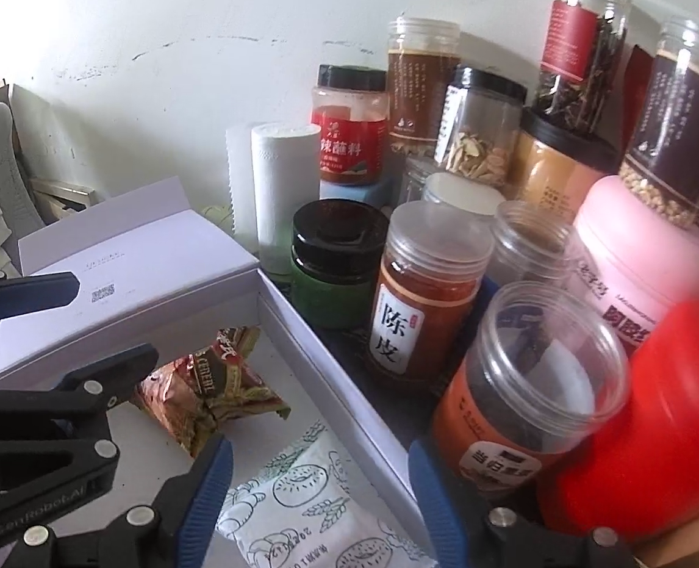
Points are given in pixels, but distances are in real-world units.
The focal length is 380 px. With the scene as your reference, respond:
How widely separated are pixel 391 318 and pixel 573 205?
0.535ft

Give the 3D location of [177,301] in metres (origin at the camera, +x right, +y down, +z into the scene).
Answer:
(-0.113, 0.009, 0.230)

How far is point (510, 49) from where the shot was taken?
25.8 cm

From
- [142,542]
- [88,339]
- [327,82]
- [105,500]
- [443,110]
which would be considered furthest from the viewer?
[327,82]

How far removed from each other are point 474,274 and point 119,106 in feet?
1.999

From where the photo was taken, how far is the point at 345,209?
28.7 centimetres

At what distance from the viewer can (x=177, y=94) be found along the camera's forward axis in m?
0.434

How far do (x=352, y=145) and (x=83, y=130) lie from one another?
0.609 meters

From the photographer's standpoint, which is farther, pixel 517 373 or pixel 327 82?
pixel 327 82

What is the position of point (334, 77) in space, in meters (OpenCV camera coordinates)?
(-0.009, -0.181, 0.292)

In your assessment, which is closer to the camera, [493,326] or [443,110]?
[493,326]

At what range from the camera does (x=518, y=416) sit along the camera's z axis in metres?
0.151

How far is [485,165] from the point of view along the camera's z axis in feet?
0.836

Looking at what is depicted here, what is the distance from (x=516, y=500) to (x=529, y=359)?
0.115 meters

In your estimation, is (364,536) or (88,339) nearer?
(364,536)

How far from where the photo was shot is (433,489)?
84mm

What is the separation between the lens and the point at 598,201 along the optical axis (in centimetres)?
19.4

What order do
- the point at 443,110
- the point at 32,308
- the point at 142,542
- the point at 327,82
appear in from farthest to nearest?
1. the point at 327,82
2. the point at 443,110
3. the point at 32,308
4. the point at 142,542

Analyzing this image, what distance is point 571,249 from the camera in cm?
20.1

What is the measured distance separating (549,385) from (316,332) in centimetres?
18.2

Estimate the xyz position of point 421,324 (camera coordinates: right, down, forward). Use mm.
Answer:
(42, 23, 214)

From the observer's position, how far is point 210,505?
83mm

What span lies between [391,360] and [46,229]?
1.407ft
